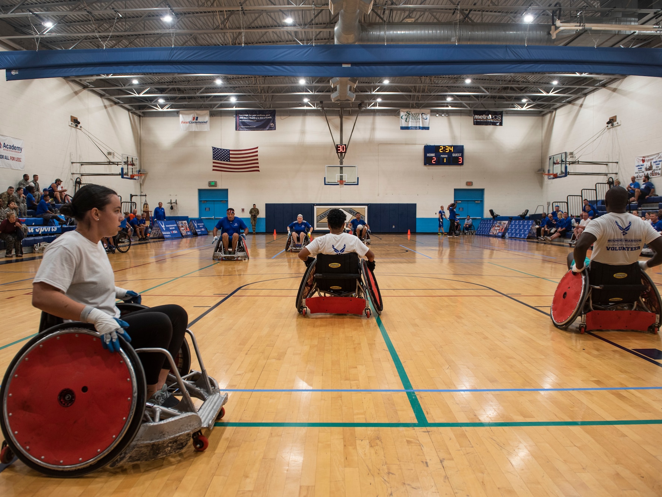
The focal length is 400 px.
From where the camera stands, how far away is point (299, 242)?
43.3 feet

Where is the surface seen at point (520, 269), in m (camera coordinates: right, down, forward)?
(4.37, 0.48, 9.30)

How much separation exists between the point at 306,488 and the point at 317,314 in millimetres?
3328

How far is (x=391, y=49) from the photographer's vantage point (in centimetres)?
1156

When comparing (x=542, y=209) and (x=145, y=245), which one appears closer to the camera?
(x=145, y=245)

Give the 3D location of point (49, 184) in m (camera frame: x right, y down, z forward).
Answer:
(-11.74, -2.65, 16.65)

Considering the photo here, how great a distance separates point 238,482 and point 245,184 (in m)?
23.7

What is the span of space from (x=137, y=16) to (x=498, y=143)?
793 inches

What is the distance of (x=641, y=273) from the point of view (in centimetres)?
397

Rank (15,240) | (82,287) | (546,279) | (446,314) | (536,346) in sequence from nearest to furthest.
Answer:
(82,287) → (536,346) → (446,314) → (546,279) → (15,240)

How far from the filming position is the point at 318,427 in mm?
2285

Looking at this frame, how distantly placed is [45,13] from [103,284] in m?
15.5

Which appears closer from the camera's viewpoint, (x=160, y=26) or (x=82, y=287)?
(x=82, y=287)

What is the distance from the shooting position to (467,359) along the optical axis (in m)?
3.42

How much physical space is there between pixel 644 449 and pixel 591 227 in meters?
2.36

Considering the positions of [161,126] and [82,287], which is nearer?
[82,287]

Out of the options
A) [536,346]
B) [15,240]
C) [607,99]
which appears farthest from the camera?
[607,99]

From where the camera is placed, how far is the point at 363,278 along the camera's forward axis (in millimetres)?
4957

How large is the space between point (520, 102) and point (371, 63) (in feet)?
51.0

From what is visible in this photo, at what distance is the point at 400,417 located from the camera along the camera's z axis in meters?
2.41

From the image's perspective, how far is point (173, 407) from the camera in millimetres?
2192

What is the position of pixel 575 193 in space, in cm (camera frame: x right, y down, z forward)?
(1309, -297, 2161)

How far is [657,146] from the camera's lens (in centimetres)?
1622
